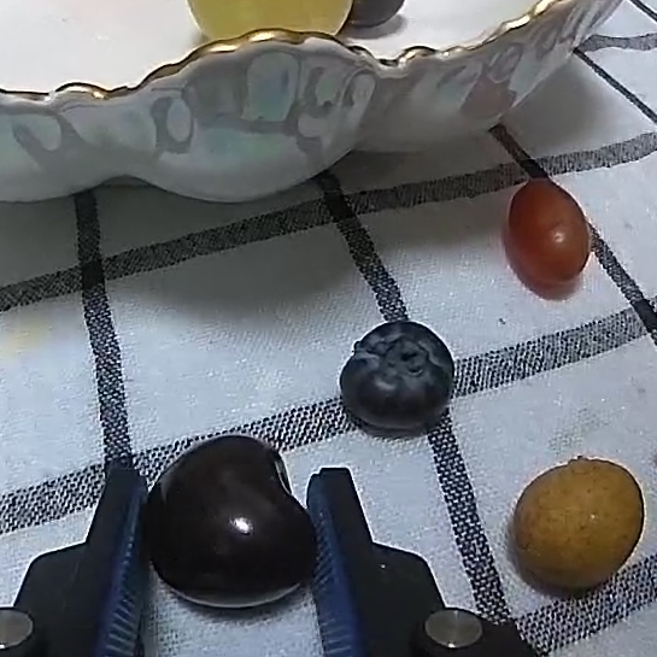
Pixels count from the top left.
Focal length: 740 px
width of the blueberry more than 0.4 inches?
Yes.
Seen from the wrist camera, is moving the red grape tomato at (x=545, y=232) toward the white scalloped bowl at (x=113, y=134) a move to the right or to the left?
Left.
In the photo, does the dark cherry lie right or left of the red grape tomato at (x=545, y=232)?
Left.
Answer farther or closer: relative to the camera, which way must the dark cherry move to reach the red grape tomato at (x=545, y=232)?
Farther.
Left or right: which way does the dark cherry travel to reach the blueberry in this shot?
Right.
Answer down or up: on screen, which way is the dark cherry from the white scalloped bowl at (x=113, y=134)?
Down.
